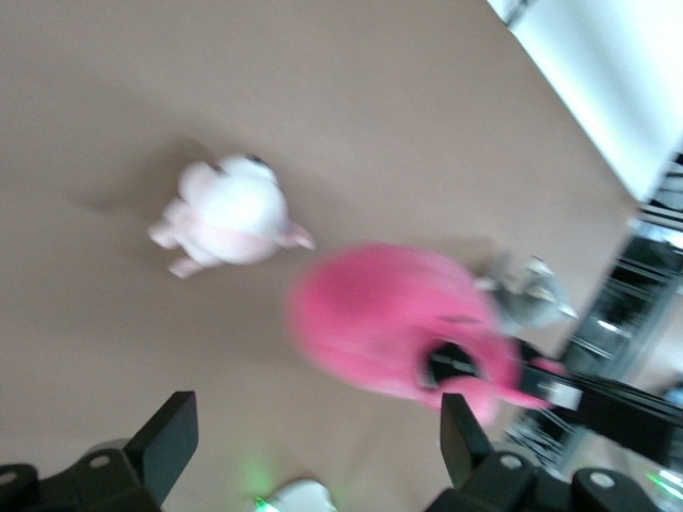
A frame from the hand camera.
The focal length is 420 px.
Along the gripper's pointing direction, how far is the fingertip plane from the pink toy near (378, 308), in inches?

Around 5.1 inches

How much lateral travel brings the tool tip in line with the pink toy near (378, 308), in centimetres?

3.4 centimetres right

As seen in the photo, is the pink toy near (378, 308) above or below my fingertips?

Above

